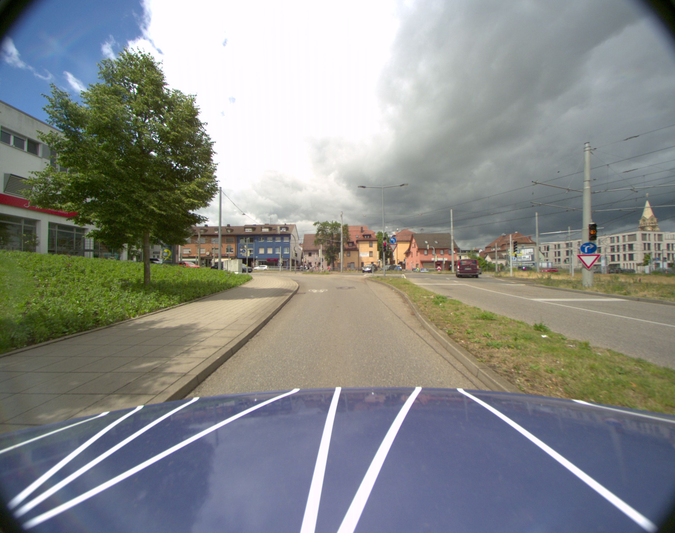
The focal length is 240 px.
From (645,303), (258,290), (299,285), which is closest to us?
(645,303)

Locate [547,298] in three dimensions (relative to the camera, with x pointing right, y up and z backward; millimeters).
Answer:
(8780, -1244, -9992)

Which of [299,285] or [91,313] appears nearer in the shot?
[91,313]

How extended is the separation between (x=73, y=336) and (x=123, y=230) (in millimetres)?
4537

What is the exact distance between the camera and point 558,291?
12.0 m

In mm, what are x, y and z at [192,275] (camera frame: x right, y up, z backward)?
(-9280, -400, -15011)

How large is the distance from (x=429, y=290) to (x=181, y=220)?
12218 mm

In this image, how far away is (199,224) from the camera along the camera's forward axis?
10690mm

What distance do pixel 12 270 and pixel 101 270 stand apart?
270 cm

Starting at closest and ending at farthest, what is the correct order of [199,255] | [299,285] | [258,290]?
[258,290] < [299,285] < [199,255]

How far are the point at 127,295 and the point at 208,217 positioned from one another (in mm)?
3883

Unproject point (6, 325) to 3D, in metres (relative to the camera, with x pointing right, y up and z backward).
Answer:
(-6.94, -1.17, -4.96)

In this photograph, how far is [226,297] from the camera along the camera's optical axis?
10578 millimetres

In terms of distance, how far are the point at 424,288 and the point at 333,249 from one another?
155 ft

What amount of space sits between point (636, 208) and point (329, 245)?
4742cm

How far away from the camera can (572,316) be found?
6897mm

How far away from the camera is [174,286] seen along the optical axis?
35.5ft

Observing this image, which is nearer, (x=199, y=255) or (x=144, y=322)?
(x=144, y=322)

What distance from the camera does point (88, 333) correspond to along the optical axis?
16.2ft

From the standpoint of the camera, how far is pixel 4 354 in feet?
12.6

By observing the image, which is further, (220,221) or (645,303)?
(220,221)

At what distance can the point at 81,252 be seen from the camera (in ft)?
70.6

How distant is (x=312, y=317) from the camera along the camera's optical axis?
755 cm
